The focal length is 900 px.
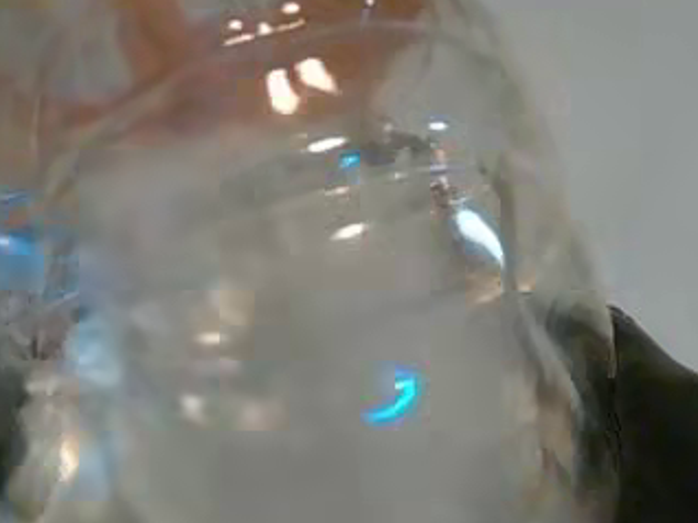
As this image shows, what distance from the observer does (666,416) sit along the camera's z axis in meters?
0.077

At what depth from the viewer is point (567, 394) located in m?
0.078

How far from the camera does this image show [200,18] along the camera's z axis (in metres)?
0.081

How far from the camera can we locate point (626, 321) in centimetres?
8.8

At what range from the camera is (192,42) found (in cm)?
8.0

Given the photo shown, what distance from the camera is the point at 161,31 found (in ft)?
0.265
